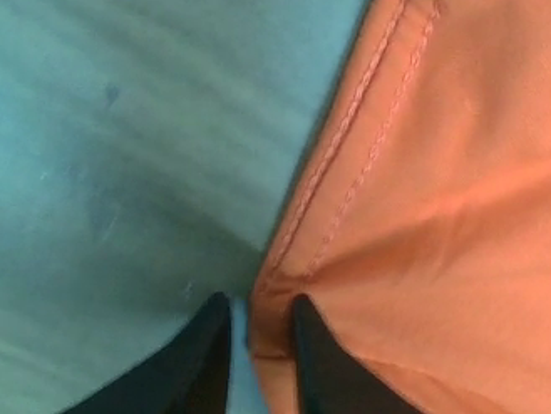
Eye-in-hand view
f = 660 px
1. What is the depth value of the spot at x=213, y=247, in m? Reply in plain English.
About 0.149m.
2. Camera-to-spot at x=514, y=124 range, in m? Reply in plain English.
Estimated at 0.144m.
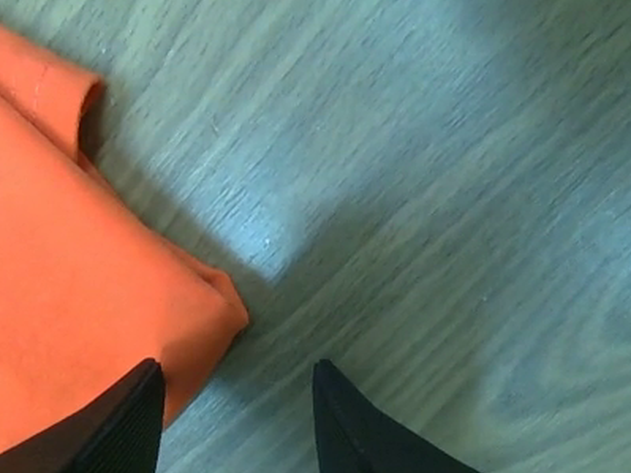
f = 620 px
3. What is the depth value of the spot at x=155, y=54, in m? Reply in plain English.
About 0.148m.
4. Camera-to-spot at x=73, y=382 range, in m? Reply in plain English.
Estimated at 0.152m.
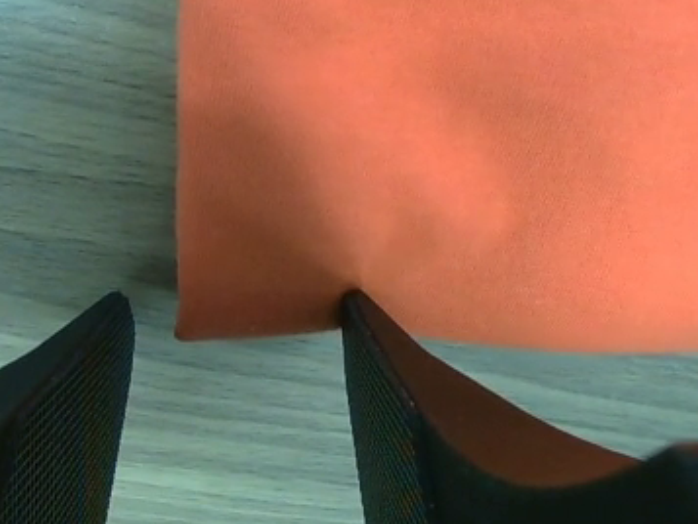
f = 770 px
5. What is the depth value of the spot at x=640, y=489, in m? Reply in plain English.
About 0.037m.
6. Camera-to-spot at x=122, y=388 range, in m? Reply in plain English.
Estimated at 0.108m.
